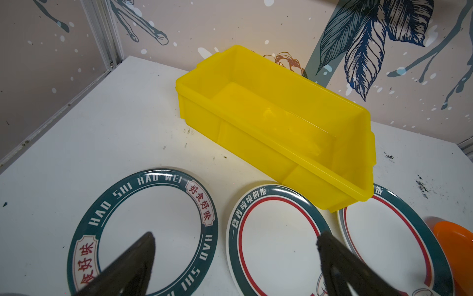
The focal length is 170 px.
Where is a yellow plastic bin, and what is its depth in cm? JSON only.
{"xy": [296, 130], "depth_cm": 43.5}
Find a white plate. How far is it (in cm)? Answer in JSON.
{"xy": [276, 224], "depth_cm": 28.4}
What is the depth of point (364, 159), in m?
0.30
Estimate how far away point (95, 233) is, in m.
0.22
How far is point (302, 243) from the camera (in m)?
0.28
